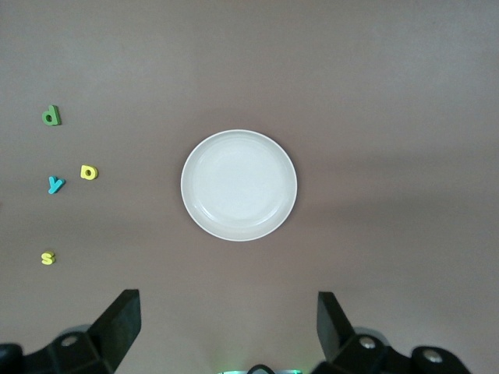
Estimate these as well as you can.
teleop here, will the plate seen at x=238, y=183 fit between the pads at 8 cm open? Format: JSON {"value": false}
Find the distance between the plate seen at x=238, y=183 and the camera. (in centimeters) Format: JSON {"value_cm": 53.4}
